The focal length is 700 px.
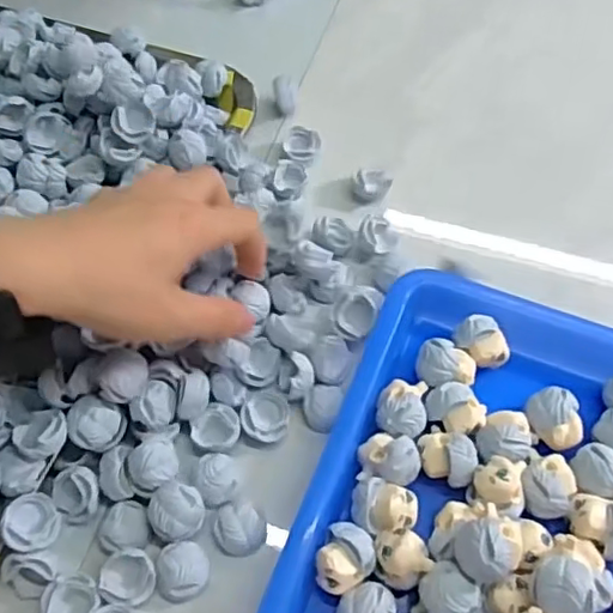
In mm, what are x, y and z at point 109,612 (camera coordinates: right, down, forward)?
(-84, 129, 303)

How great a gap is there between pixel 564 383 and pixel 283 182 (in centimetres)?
19.1

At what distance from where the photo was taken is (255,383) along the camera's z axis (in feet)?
1.168

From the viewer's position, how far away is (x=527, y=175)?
17.46 inches

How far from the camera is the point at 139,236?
277 millimetres

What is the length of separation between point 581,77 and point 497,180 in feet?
0.342

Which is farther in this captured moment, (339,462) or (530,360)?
(530,360)

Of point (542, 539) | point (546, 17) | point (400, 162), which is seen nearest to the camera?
point (542, 539)

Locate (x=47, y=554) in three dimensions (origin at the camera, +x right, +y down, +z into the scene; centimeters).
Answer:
(-11.3, 10.6, 30.5)

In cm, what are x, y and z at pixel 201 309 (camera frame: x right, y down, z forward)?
(-4.5, 0.0, 29.9)

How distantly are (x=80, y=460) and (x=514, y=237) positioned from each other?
0.891ft

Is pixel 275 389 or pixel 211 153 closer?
pixel 275 389

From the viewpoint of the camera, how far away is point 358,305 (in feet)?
1.207

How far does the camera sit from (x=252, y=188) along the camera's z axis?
40.2cm

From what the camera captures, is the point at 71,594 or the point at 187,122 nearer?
the point at 71,594

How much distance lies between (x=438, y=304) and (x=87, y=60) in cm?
23.9

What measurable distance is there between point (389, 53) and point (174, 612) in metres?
0.378

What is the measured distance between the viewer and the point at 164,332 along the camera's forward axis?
28.4 centimetres

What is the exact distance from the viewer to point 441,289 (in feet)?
1.215

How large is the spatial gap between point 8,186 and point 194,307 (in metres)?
0.165

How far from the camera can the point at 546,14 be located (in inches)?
19.86

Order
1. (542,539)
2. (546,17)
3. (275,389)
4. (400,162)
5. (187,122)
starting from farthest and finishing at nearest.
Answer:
(546,17) → (400,162) → (187,122) → (275,389) → (542,539)

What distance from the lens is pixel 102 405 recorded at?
1.057 ft
